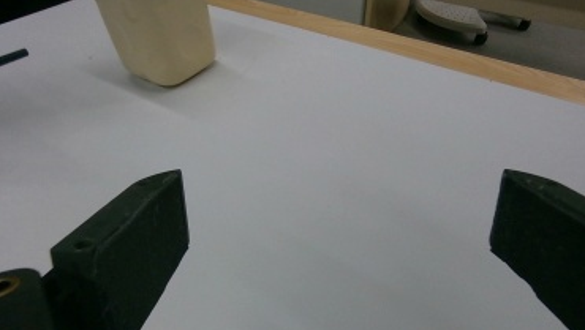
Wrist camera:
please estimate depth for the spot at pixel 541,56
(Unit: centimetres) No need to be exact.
Around 155 cm.

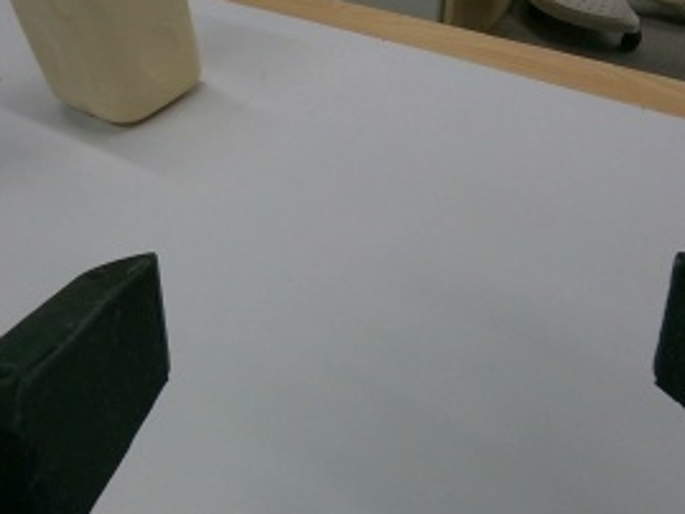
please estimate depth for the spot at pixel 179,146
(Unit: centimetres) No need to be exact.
Around 34 cm.

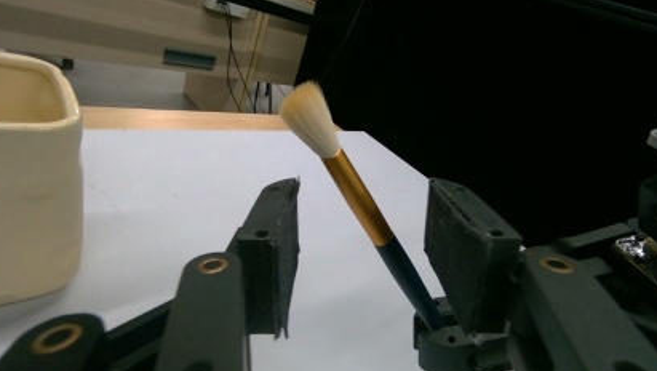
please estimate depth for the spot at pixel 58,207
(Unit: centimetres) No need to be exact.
Around 17 cm.

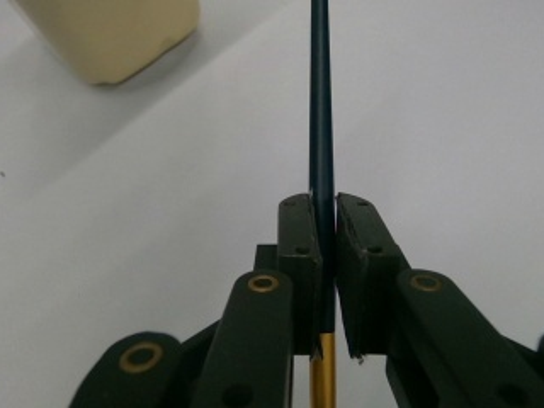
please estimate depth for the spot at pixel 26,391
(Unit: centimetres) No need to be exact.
Around 16 cm.

